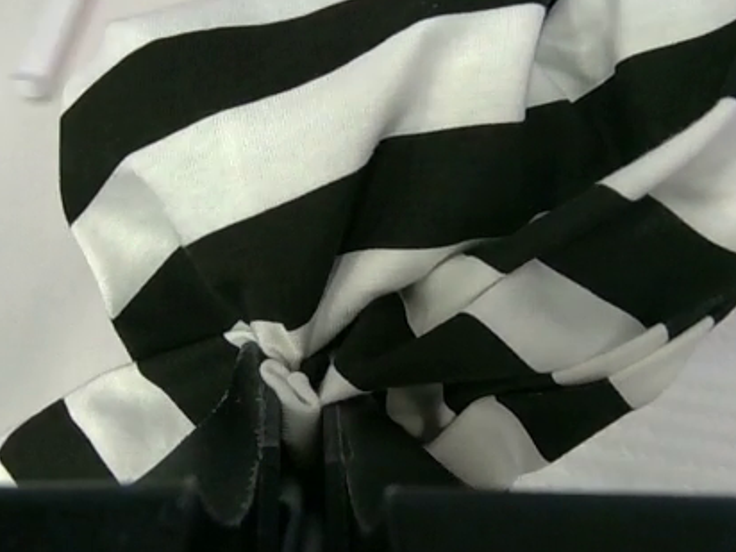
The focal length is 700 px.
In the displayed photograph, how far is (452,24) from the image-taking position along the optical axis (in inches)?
5.15

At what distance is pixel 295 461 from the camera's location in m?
0.108

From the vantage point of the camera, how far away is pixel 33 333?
547 millimetres

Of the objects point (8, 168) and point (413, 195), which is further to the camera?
point (8, 168)

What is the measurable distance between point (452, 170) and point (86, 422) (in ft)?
0.286

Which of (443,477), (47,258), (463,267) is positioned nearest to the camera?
(443,477)

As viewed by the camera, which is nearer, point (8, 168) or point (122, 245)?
point (122, 245)

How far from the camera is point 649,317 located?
0.433ft

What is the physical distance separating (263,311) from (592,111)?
0.235 feet

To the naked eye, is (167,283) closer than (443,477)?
No

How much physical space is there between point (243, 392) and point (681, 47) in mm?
96

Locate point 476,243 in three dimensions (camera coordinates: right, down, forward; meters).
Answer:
(0.020, -0.006, 0.130)

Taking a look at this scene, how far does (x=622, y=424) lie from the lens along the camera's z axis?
18.57 inches

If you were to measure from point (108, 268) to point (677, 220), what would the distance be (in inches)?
4.24

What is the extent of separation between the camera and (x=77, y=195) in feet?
0.454

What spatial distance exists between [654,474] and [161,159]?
0.422 meters

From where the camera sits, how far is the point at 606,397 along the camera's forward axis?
0.431 ft

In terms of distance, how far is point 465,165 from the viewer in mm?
129

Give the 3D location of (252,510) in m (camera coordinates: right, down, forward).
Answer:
(-0.012, 0.024, 0.072)

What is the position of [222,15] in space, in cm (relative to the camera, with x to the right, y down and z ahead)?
(-2.8, -5.0, 13.2)

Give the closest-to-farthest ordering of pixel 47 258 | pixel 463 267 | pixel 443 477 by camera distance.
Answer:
1. pixel 443 477
2. pixel 463 267
3. pixel 47 258

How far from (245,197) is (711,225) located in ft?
0.276

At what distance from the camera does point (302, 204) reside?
12.6cm
